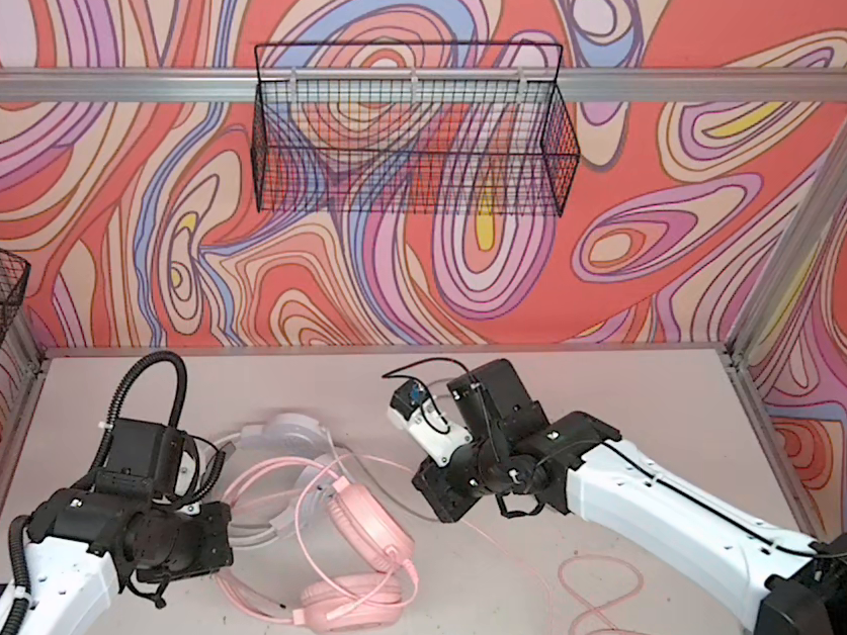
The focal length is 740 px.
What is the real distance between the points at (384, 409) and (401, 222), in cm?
42.0
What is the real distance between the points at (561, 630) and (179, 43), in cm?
87.1
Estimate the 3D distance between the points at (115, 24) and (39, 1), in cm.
8.5
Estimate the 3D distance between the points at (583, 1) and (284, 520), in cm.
73.4
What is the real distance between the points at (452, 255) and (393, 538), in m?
0.58
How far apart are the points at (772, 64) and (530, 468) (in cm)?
69.6
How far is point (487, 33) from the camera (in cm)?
91.5
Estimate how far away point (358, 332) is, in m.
1.26
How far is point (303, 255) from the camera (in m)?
1.15
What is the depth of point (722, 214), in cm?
111.3
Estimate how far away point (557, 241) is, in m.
1.14
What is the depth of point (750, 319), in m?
1.23
